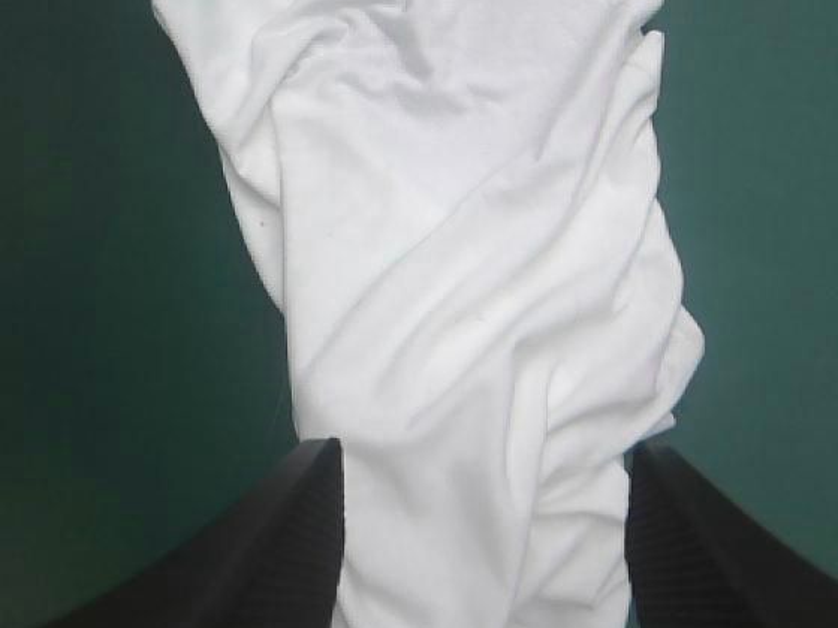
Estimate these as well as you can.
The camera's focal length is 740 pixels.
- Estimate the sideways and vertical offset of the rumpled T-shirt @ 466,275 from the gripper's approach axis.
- Aligning the claw with the rumpled T-shirt @ 466,275 in the end effector's frame takes 0.7 centimeters to the left and 4.0 centimeters down.
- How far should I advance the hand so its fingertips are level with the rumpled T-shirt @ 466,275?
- The along-axis distance from the fingertips to the rumpled T-shirt @ 466,275 works out to 22.9 centimeters.
